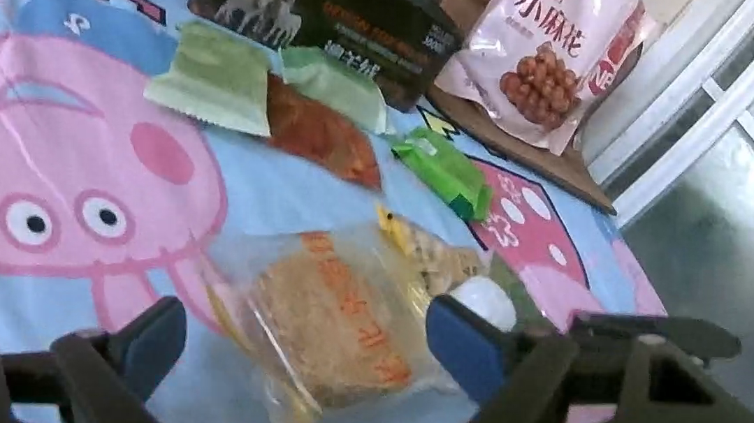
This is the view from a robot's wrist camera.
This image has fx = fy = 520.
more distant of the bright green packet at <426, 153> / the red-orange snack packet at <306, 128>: The bright green packet
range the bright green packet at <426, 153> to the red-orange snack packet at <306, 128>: 10 centimeters
